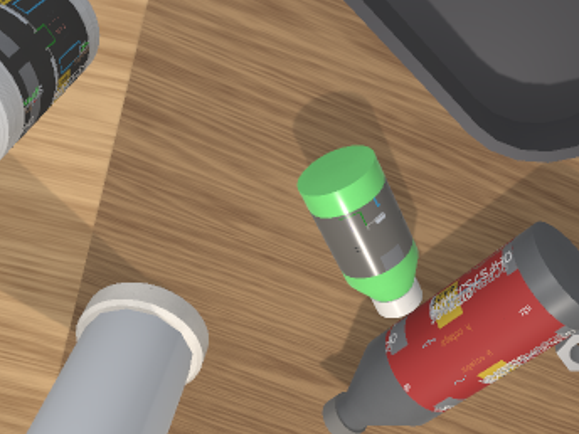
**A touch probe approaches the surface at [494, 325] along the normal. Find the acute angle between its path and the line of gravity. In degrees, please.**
30

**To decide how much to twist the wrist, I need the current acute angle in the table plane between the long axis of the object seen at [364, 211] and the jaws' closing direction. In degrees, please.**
67

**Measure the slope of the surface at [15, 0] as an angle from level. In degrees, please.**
90

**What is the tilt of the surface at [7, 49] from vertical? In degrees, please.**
0

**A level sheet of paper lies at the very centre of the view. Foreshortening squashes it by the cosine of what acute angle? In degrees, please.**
37

